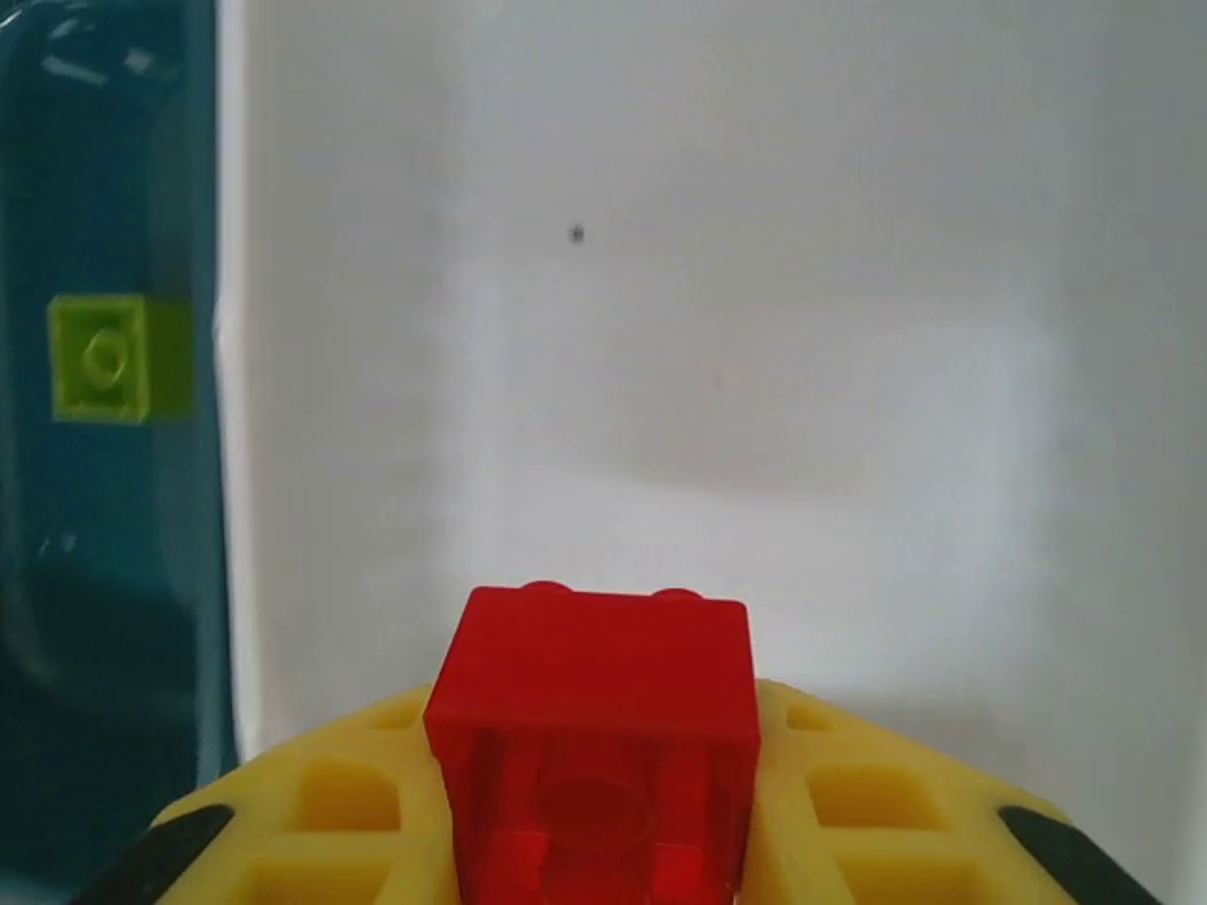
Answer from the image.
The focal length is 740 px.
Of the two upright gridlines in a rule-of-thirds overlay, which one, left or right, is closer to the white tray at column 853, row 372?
right
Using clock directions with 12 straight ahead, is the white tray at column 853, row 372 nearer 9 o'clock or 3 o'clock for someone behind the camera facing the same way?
3 o'clock
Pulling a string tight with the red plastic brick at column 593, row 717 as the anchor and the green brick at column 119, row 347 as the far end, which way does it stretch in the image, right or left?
left
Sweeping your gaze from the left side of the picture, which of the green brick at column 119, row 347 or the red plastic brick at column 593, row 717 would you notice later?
the red plastic brick
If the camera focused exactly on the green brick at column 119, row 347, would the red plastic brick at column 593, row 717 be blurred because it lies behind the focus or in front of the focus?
in front of the focus
